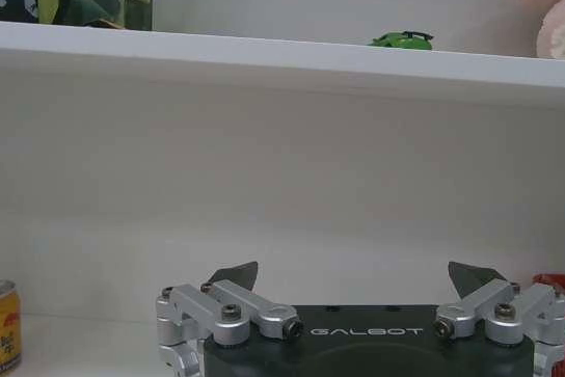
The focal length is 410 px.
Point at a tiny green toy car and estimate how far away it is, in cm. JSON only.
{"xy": [406, 39], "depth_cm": 32.5}
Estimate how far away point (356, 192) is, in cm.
52.9
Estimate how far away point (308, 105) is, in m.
0.51
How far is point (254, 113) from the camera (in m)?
0.52
